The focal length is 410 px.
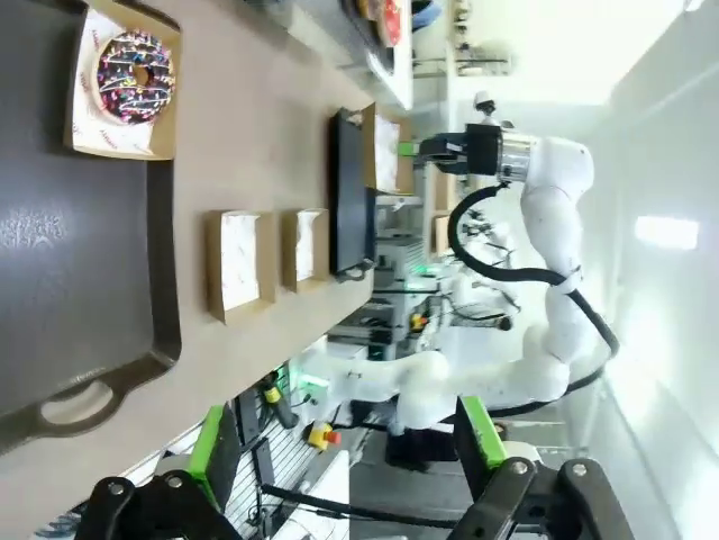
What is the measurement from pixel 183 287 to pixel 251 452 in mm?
576

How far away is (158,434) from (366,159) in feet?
1.589

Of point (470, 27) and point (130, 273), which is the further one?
point (470, 27)

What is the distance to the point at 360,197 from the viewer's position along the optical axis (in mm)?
1040

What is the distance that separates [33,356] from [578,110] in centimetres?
501.4

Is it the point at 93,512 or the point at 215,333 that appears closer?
the point at 93,512

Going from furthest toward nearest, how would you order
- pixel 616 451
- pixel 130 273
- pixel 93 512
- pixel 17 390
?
pixel 616 451 > pixel 130 273 > pixel 17 390 > pixel 93 512

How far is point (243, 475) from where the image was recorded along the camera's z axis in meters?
0.837

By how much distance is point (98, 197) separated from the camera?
12.83 inches

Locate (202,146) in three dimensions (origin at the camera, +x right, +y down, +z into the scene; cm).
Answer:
(-19.5, -16.1, 46.7)

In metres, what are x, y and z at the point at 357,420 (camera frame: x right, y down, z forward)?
(-0.006, 0.959, 2.576)

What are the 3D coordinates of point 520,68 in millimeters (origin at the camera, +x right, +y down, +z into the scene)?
(1751, -2234, 3761)

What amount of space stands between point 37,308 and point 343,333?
254.8cm

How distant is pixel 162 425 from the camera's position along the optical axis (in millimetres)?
422

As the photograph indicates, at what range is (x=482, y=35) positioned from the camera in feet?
12.086

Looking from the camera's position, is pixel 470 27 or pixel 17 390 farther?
pixel 470 27

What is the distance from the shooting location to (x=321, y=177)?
0.819 meters

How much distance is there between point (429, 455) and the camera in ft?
9.343

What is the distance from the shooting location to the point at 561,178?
61.8cm

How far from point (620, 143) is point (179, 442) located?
423.5cm

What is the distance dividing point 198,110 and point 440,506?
385.5 cm

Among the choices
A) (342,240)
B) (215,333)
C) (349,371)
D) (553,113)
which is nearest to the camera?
(215,333)

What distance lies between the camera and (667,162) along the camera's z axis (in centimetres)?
234.7
